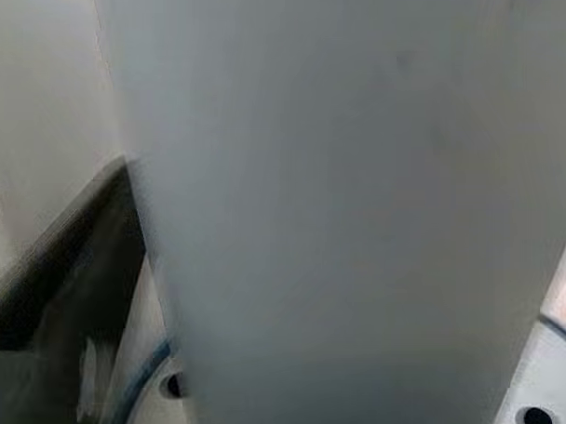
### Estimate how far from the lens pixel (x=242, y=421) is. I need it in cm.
9.9

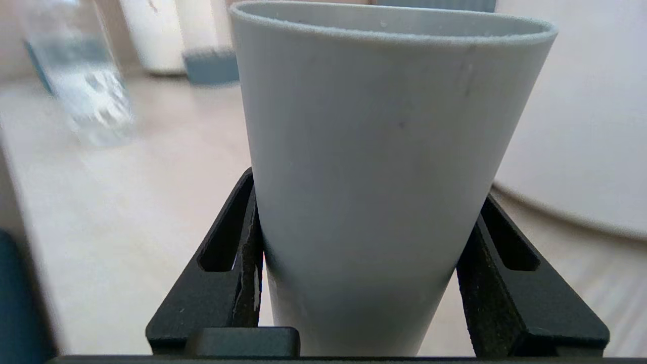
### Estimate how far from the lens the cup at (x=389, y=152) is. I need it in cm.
6.4

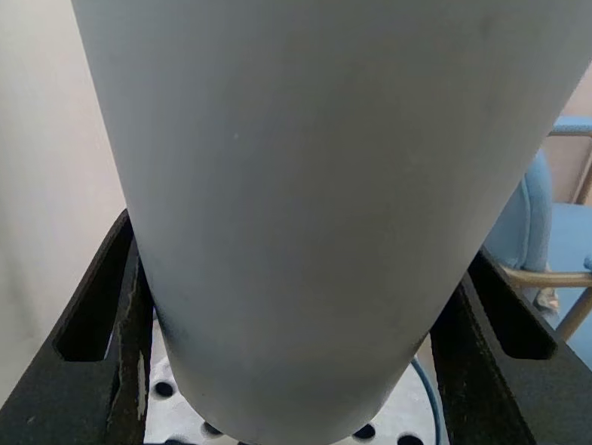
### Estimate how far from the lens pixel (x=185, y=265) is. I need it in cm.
7.1

